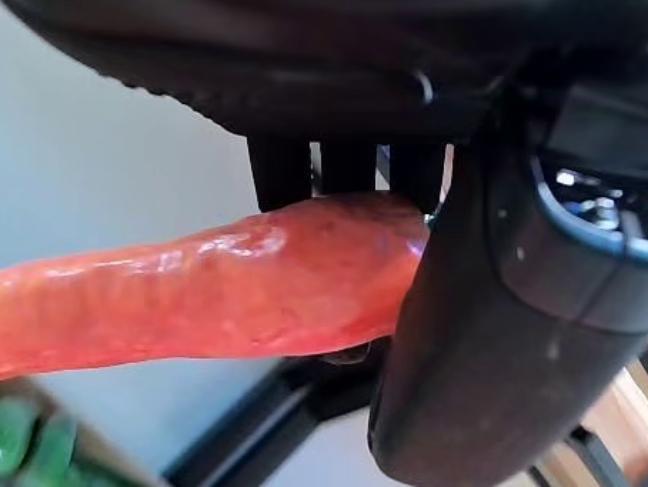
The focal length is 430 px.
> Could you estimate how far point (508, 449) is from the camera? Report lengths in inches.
It's roughly 2.9in from the lens.
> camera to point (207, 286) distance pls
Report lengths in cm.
The camera is 9.9cm from point (207, 286).
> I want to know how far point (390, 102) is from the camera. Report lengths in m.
Somewhere near 0.061m.
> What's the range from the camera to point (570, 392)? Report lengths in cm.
5.9cm, roughly.
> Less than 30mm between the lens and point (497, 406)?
no
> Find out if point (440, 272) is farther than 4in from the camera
no
